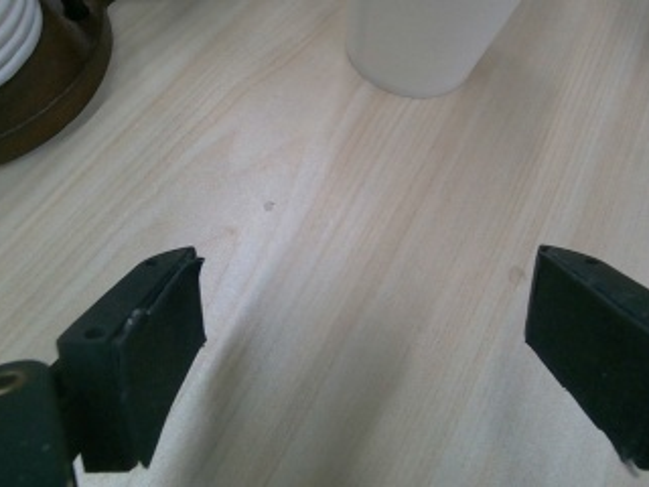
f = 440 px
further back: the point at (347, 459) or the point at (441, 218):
point at (441, 218)
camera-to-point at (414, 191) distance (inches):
6.1
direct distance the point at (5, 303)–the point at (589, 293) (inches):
5.7
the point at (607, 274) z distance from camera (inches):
2.9
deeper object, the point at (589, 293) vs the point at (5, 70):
point at (5, 70)
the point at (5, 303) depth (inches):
4.9
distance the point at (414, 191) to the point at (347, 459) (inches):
3.5
